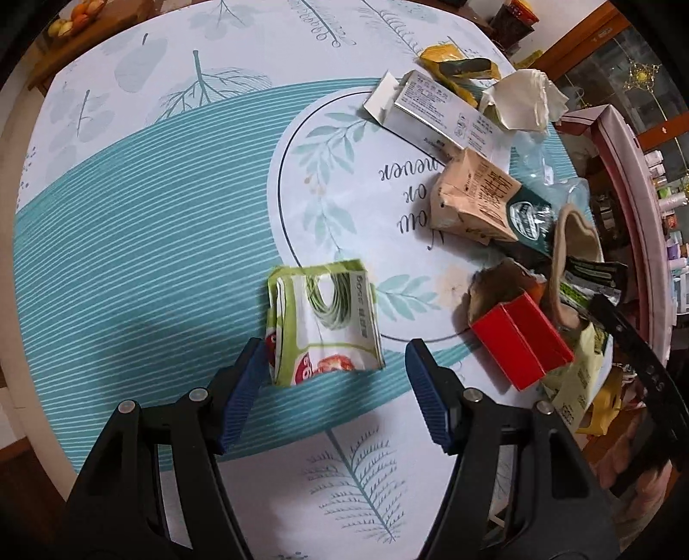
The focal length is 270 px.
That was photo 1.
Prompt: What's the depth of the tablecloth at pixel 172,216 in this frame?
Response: Approximately 13.6 cm

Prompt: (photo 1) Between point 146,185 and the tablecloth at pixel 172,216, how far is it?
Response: Approximately 3.4 cm

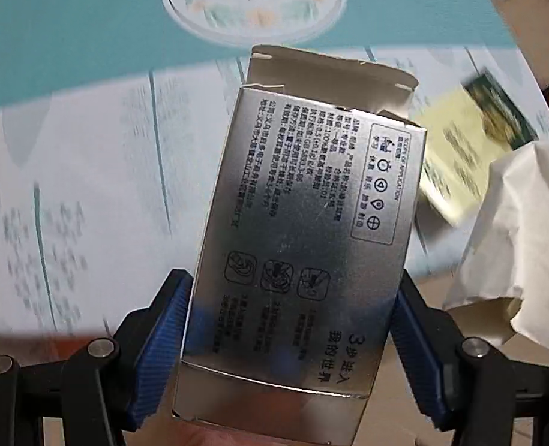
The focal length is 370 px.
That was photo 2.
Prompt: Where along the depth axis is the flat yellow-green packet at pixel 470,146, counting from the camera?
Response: Approximately 28.1 cm

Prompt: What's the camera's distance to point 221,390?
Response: Approximately 10.3 cm

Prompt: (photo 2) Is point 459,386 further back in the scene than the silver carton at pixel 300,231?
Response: No

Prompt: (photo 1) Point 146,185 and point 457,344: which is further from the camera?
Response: Point 457,344

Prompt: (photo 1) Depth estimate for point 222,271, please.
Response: Approximately 14.1 cm

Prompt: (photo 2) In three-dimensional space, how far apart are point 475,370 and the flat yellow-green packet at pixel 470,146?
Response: Approximately 26.8 cm

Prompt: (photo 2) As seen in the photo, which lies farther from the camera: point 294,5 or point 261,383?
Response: Point 294,5

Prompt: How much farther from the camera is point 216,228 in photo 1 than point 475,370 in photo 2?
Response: 7.8 cm

